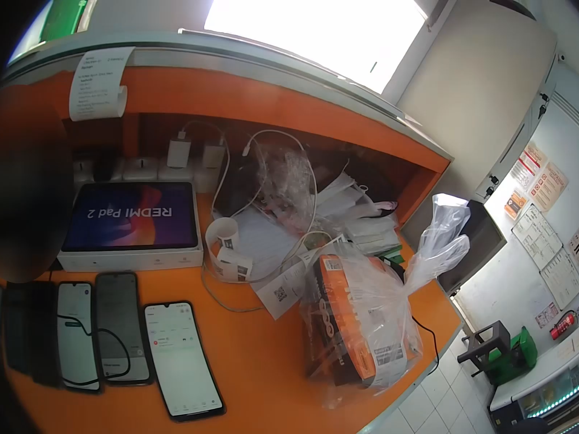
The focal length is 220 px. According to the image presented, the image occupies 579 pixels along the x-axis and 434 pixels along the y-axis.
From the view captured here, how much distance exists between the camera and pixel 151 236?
0.983ft

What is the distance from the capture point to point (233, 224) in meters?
0.368

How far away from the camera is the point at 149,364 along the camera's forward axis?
0.195 meters

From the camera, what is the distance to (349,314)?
0.776ft

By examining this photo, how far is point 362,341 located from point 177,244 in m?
0.289

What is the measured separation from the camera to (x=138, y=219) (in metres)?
0.314

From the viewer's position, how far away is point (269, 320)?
1.044 feet

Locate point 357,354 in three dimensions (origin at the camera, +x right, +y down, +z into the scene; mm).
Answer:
(71, 149, 198)

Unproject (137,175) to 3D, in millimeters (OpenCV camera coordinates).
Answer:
(-322, -87, 380)

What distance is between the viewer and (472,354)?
1262 millimetres

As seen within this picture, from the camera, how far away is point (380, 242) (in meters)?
0.560

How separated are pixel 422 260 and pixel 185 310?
0.312 meters

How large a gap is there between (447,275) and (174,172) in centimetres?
93.5

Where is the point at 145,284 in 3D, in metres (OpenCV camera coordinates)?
(-0.222, 0.100, 0.275)

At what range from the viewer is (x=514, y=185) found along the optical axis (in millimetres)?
1388
